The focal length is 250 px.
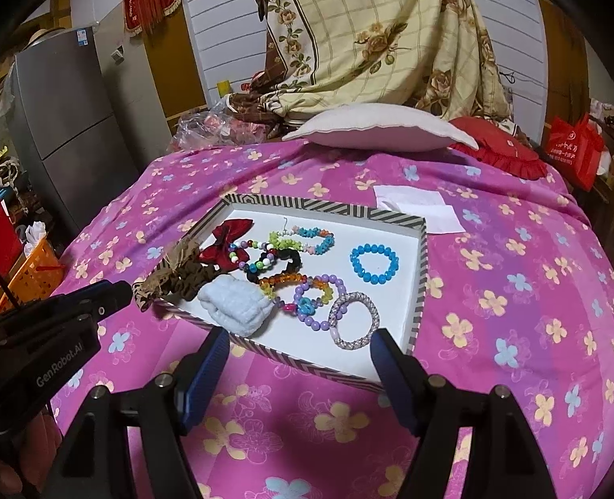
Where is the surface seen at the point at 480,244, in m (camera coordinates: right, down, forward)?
(0.265, -0.012, 0.305)

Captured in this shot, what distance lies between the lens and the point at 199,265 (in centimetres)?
30.8

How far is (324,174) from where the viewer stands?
19.33 inches

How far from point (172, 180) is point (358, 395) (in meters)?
0.708

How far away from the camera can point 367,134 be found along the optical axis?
46.6 cm

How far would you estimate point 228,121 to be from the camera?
856 millimetres

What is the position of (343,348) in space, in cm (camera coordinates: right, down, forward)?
(3.6, 9.6, 22.4)

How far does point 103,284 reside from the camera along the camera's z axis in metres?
0.134

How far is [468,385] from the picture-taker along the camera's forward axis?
6.72 inches

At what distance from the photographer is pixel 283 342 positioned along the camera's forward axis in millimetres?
237

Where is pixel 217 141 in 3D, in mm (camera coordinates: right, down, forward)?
(-353, -438, 868)

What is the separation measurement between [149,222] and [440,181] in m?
0.602

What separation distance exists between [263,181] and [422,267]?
351 mm

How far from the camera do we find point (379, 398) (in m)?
0.182

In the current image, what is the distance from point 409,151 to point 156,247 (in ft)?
1.906

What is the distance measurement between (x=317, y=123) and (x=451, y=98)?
0.658 m

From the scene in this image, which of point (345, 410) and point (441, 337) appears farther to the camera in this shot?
point (441, 337)

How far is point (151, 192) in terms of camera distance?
592 millimetres

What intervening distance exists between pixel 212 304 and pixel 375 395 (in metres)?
0.192

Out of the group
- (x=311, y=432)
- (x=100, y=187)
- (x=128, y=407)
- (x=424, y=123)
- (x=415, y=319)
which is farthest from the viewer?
(x=100, y=187)

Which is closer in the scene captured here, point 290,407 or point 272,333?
point 290,407

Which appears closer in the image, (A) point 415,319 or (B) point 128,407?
(B) point 128,407

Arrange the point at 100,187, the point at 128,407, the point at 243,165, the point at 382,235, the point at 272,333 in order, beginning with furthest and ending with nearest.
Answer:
the point at 100,187, the point at 243,165, the point at 382,235, the point at 272,333, the point at 128,407
